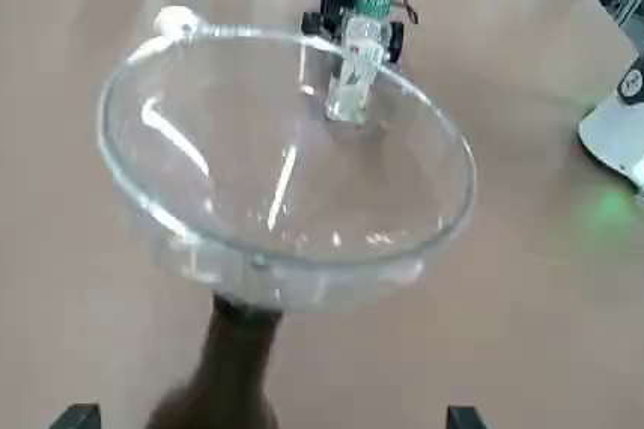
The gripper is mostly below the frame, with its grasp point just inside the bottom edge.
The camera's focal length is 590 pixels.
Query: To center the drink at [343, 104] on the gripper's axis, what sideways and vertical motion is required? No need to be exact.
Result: right: 0.02 m, up: 0.09 m
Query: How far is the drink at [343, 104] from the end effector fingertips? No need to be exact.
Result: 0.13 m
